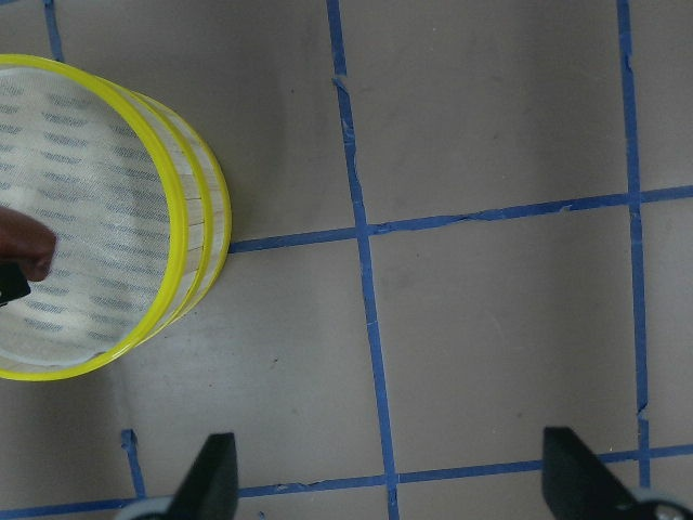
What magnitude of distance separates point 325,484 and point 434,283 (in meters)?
0.222

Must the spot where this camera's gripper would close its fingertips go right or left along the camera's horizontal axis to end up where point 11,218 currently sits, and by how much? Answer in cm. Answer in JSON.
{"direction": "left", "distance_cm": 21.9}

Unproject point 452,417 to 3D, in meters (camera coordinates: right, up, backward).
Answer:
(0.096, -0.147, -0.470)

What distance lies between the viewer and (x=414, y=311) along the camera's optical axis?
455 millimetres

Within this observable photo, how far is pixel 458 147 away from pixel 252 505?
1.278 feet

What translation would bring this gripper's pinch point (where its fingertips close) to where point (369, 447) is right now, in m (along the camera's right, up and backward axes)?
(0.008, -0.121, -0.318)

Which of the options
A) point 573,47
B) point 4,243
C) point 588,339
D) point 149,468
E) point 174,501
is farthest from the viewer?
point 149,468

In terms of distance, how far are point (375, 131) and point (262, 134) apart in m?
0.098

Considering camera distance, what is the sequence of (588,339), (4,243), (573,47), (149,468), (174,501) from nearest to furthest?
(174,501)
(4,243)
(573,47)
(588,339)
(149,468)

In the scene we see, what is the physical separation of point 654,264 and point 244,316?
36.8cm

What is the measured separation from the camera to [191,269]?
361 mm

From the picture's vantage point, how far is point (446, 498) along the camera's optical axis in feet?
1.582

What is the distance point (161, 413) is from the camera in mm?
482

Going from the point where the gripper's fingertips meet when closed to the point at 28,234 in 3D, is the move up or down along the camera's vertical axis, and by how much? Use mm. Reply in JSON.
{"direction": "up", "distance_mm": 74}

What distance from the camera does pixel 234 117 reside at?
438 millimetres

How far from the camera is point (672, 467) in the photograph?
18.43 inches

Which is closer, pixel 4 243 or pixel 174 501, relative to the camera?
pixel 174 501

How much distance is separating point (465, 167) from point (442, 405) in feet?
0.716

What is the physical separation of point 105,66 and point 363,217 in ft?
0.850

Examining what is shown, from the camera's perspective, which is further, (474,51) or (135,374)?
(135,374)

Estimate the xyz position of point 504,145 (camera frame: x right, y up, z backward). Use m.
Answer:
(0.132, 0.097, -0.429)

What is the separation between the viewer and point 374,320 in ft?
1.504

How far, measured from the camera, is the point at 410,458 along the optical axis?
0.477 metres

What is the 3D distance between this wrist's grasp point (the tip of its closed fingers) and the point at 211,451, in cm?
5.5

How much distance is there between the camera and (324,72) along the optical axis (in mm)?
429

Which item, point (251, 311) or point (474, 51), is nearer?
point (474, 51)

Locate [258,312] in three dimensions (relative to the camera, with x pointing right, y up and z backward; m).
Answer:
(-0.083, -0.048, -0.463)
